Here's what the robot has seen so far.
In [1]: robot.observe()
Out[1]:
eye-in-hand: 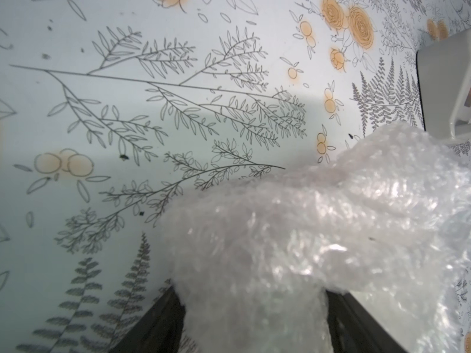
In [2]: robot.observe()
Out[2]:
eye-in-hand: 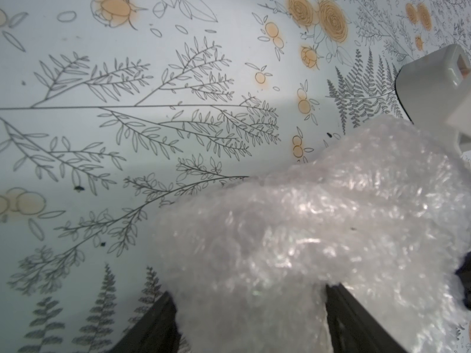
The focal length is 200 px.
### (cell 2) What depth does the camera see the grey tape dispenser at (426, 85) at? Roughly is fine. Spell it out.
nineteen centimetres

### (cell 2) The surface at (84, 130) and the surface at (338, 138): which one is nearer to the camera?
the surface at (84, 130)

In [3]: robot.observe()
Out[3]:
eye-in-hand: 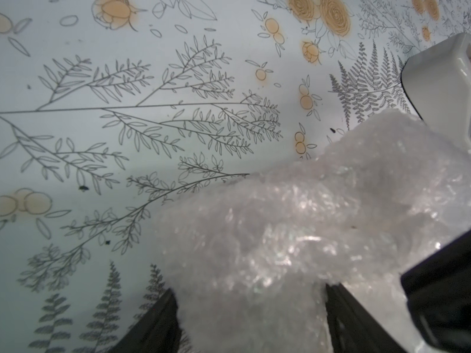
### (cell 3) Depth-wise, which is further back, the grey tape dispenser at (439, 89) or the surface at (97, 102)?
the grey tape dispenser at (439, 89)

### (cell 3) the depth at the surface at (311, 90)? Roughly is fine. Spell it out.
sixteen centimetres

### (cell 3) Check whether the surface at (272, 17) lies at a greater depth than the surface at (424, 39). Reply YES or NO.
NO

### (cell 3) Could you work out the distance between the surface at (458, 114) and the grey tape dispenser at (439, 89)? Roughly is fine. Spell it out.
four centimetres

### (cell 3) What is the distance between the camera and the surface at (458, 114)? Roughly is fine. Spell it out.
nineteen centimetres

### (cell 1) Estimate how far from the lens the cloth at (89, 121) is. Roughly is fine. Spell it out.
ten centimetres

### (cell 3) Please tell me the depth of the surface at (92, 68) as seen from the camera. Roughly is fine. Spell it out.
eleven centimetres

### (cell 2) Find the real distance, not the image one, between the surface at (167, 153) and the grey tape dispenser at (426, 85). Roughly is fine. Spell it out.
twenty-six centimetres

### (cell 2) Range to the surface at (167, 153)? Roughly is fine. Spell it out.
eleven centimetres

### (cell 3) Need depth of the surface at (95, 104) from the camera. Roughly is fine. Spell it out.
eleven centimetres

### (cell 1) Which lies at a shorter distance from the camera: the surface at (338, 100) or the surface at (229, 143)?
the surface at (229, 143)

